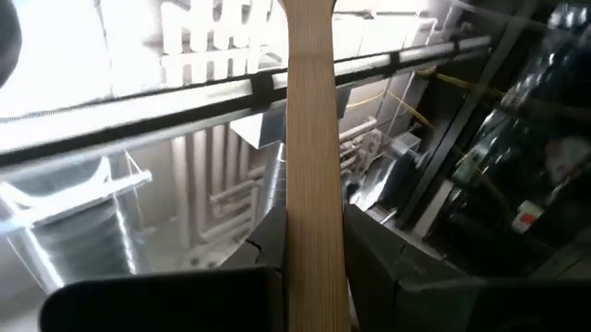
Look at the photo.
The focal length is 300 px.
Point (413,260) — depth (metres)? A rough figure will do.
0.07
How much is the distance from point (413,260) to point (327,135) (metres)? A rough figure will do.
0.05
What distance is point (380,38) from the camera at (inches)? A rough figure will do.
128
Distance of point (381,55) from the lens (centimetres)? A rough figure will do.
212
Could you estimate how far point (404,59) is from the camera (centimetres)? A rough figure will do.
231
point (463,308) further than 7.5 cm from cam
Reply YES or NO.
NO
